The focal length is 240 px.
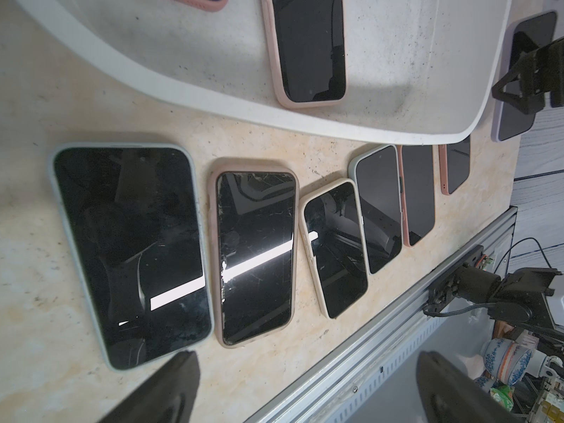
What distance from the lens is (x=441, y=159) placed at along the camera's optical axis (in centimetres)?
34.4

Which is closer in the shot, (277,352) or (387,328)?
(277,352)

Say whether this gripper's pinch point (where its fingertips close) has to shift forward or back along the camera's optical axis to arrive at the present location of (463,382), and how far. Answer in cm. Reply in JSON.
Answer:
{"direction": "back", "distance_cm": 3.0}

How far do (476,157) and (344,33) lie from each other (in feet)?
1.161

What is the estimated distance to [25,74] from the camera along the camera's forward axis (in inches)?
5.34

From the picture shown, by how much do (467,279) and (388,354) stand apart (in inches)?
8.07

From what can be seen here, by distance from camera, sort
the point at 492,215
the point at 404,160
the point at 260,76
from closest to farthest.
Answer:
the point at 260,76 < the point at 404,160 < the point at 492,215

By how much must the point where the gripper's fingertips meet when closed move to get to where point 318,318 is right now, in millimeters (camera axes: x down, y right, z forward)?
(66, 37, 186)

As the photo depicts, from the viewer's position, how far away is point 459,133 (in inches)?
8.39

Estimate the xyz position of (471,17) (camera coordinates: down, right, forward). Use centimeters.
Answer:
(-18.2, 19.0, 23.1)

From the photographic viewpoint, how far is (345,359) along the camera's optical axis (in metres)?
0.316

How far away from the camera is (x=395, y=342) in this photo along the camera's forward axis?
0.371 metres

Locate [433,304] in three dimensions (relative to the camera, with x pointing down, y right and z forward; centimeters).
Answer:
(15.8, 27.5, 40.4)

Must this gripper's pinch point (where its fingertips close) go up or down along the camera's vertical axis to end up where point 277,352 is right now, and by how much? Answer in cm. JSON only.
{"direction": "down", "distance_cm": 9.1}

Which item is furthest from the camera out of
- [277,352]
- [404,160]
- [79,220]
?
[404,160]

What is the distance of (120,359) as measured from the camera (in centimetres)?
17.5

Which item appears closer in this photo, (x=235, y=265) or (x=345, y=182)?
(x=235, y=265)

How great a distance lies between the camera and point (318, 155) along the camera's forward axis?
9.28 inches

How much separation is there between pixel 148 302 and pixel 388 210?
27.0 centimetres

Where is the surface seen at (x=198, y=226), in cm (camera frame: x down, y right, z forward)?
(1.2, -6.3, 18.6)

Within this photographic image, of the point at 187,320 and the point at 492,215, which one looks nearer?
the point at 187,320

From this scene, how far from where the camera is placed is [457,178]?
0.370m

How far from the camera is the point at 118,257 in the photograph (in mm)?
164

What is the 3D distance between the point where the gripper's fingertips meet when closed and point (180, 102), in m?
0.108

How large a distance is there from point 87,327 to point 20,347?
0.101 ft

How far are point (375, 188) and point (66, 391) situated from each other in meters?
0.314

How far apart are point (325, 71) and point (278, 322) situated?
0.226 m
